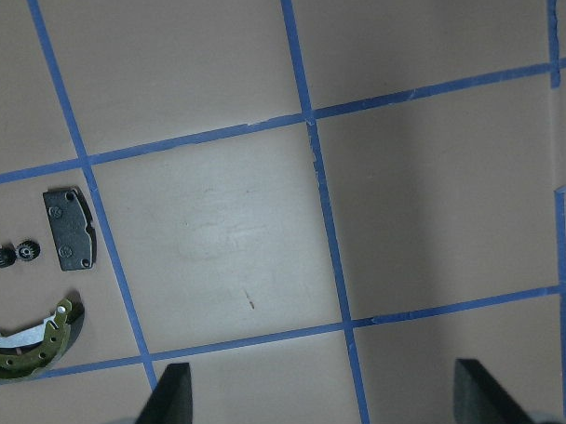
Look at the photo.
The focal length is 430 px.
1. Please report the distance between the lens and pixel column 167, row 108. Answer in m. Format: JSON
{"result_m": 0.441}
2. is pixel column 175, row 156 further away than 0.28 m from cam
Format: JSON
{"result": true}
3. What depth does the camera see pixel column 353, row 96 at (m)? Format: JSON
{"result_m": 0.432}
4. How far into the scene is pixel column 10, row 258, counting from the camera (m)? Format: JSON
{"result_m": 0.481}
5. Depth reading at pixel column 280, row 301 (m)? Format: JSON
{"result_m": 0.490}
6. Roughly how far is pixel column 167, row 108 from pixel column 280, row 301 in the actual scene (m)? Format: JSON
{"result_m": 0.243}
